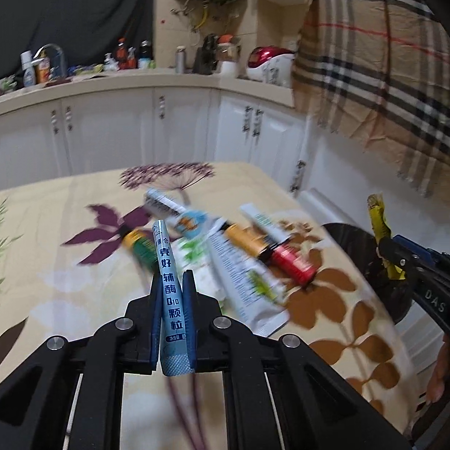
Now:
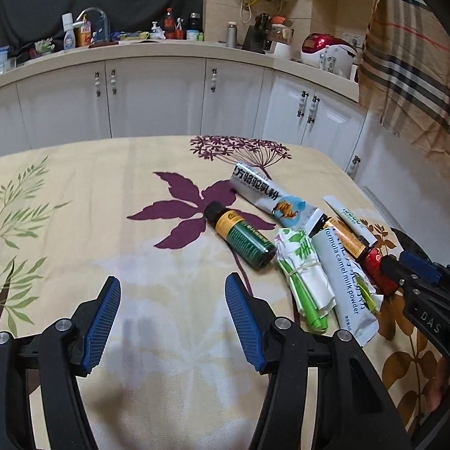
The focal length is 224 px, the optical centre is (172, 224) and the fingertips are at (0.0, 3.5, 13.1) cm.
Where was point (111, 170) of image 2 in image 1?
[55, 206]
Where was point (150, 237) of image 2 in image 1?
[78, 257]
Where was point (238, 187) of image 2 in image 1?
[150, 211]
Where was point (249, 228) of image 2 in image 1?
[144, 244]
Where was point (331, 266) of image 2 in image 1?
[219, 265]
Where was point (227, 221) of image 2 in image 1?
[129, 240]
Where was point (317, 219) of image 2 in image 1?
[218, 227]
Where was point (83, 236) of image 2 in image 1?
[31, 260]
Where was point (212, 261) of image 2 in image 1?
[120, 271]
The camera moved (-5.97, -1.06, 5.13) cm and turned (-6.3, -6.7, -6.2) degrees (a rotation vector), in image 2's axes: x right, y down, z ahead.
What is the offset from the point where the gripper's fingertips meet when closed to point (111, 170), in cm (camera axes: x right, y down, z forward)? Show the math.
In image 1: (55, 206)
Lens distortion: too large to triangulate
Depth by eye ≈ 26.6 cm
Right of the camera ≈ -7.5 cm
Down from the camera ≈ -6.8 cm
Offset = (right, down, depth) − fingertips = (-7.5, -6.8, 26.6) − (0.0, 3.5, 13.1) = (-7.5, -10.3, 13.5) cm
Would the fingertips close on that exact spot? no
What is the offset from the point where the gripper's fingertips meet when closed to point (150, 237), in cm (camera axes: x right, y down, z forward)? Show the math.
In image 1: (78, 257)
Lens distortion: too large to triangulate
Depth by eye ≈ 18.9 cm
Right of the camera = (x − centre x) × depth ÷ focal length = (150 − 172) × 18.9 ÷ 224 = -1.9 cm
Down from the camera = (y − centre y) × depth ÷ focal length = (237 − 224) × 18.9 ÷ 224 = 1.1 cm
Offset = (right, down, depth) − fingertips = (-1.9, 1.1, 18.9) − (0.0, 3.5, 13.1) = (-1.9, -2.4, 5.8) cm
Would the fingertips close on that exact spot? no
